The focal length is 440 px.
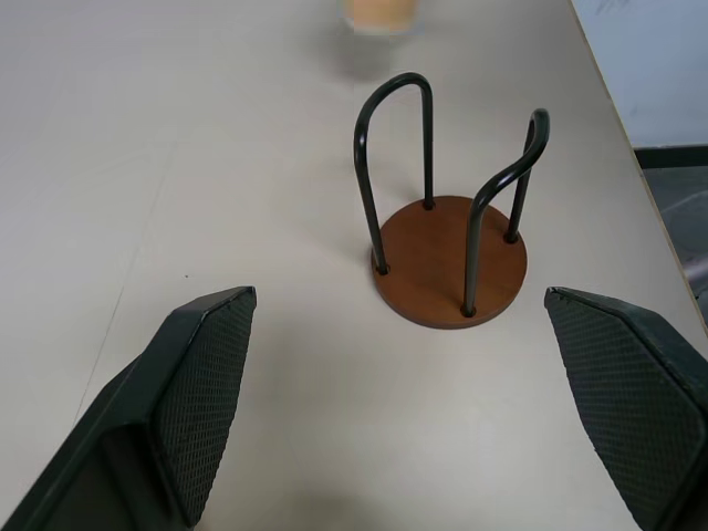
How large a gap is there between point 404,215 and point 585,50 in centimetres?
26.2

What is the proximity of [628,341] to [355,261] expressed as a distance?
0.240 meters

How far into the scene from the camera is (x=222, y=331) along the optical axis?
83 mm

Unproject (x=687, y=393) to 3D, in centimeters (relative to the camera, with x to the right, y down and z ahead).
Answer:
(4.7, 1.8, 6.1)

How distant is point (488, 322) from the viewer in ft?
0.903

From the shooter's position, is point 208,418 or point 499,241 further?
point 499,241

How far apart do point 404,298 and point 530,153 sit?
13.2cm

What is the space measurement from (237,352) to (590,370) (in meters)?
0.072

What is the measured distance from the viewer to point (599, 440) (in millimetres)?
82

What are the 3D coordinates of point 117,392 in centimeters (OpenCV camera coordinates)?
(-3.4, 1.8, 6.2)

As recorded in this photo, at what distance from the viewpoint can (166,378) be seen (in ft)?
0.207

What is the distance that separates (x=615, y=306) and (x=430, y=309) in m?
0.197

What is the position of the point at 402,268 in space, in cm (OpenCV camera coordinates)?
(3.2, 0.1, 29.4)

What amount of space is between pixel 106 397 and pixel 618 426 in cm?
8.4

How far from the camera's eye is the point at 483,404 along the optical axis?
249 mm

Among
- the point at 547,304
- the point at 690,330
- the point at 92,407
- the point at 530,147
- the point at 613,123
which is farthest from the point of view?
the point at 613,123

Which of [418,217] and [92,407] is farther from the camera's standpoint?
[418,217]

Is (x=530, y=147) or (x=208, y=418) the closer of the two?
(x=208, y=418)

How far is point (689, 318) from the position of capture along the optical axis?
26.2cm

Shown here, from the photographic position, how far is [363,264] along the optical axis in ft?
1.002

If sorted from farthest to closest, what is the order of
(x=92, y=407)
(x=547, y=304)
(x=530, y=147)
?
(x=530, y=147) → (x=547, y=304) → (x=92, y=407)

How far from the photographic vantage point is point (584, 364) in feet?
0.288

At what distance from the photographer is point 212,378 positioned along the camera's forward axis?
3.04 inches
